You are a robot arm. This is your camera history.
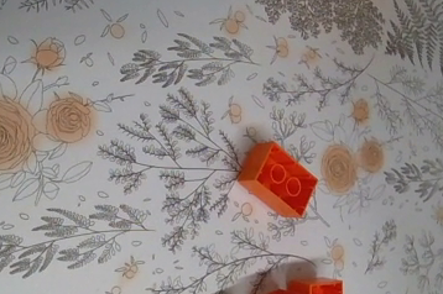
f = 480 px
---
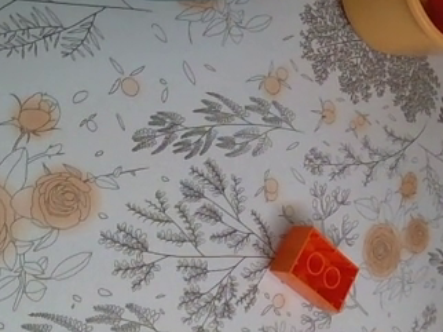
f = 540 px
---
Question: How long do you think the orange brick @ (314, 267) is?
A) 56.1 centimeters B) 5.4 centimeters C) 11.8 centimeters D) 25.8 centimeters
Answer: B

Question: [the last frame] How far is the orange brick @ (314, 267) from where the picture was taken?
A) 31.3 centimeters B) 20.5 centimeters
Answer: A

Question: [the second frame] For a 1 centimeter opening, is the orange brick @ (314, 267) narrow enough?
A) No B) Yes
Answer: A

